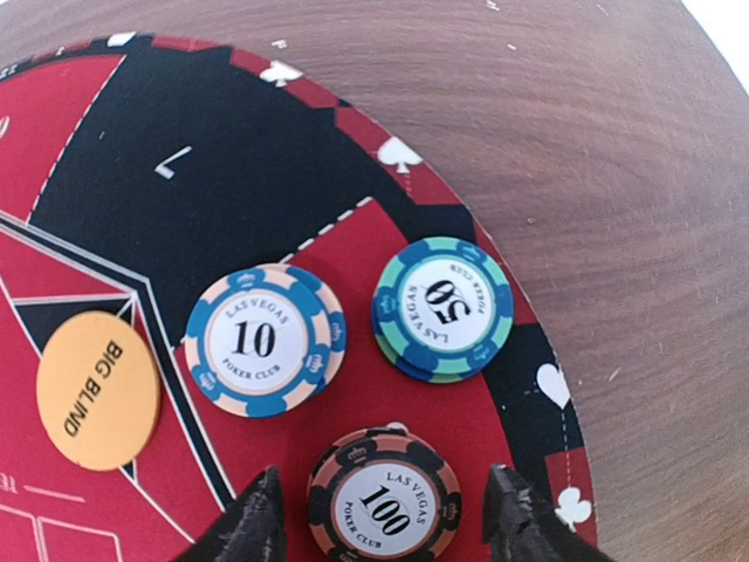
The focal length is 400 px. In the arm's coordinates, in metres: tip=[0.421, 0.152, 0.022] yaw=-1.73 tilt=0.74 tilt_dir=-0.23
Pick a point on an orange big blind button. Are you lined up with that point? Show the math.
Orange big blind button: at (97, 391)
Spot straight below the gripper: (386, 490)
Error right in the picture ≈ -0.086 m
Error up in the picture ≈ 0.021 m
Picture right, in the arm's axes = (cos(yaw), sin(yaw)) = (cos(-1.73), sin(-1.73)) = (-0.159, -0.987)
Picture up, in the arm's axes = (-sin(yaw), cos(yaw)) = (0.987, -0.159)
Move = error right * picture right + error up * picture up = -0.086 * (-0.159, -0.987) + 0.021 * (0.987, -0.159) = (0.034, 0.082) m
Goal = tip + move = (0.421, 0.152) + (0.034, 0.082) = (0.455, 0.234) m
Distance to move = sqrt(0.034^2 + 0.082^2) = 0.089 m
Lined up (within 0.02 m)? 0.089 >= 0.02, so no
